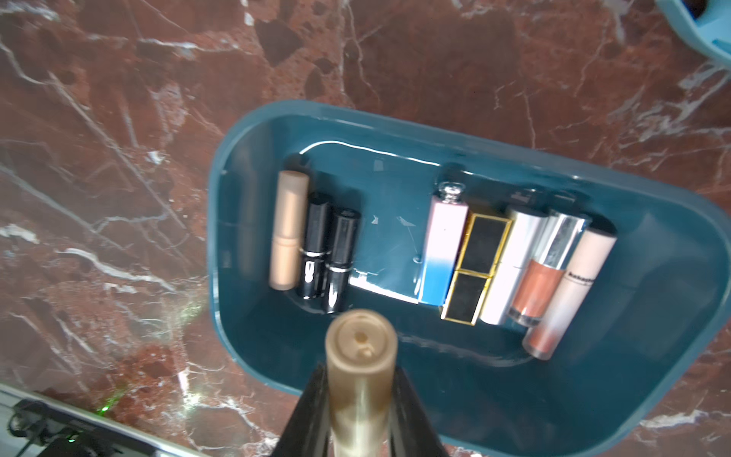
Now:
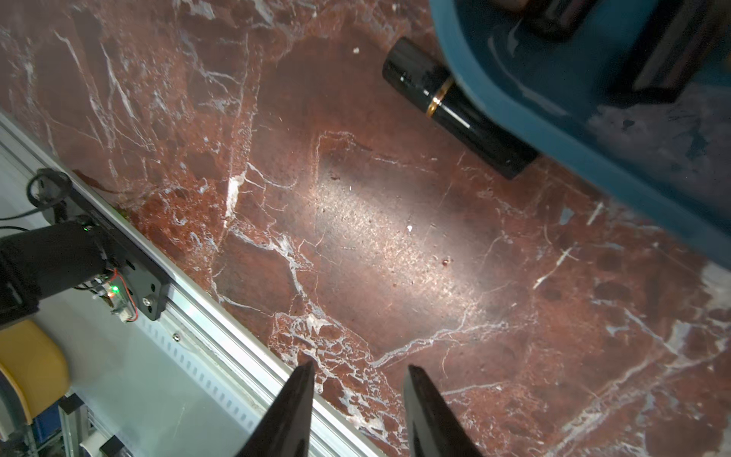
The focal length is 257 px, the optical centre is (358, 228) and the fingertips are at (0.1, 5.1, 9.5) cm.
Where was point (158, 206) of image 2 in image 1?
[130, 401]
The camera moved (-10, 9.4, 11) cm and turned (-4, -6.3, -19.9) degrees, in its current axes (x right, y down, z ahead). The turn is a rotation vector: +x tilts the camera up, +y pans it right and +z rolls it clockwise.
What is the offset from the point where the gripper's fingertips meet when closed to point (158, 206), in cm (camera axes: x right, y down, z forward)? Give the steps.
In image 1: (130, 401)
Lens distortion: small, but non-square pixels can throw off triangulation
Estimated depth: about 24.4 cm
Right of the camera = (x - centre x) * depth / focal length = (158 - 358) * 24.4 / 257 = -19.0 cm
Down from the camera = (y - centre y) * depth / focal length = (206 - 228) * 24.4 / 257 = -2.1 cm
From the fingertips = (right, down, depth) - fingertips = (-19.0, -2.1, 24.4) - (0.1, 5.1, 9.5) = (-19.1, -7.2, 14.9) cm
Would closing now pinch that exact spot? no
